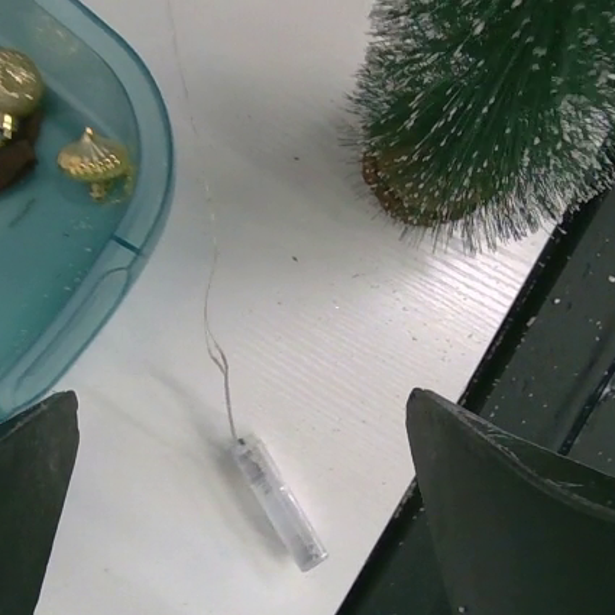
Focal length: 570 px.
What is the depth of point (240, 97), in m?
0.349
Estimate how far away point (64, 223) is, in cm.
34.4
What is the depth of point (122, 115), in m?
0.280
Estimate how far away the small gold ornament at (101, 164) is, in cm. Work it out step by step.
Real size: about 2.9 cm
Endpoints: (86, 182), (119, 145)
Size in the image = sqrt((119 - 86)^2 + (182 - 145)^2) = 50 px
Distance = focal length * real size / size in the image = 570 * 2.9 / 50 = 33.1 cm
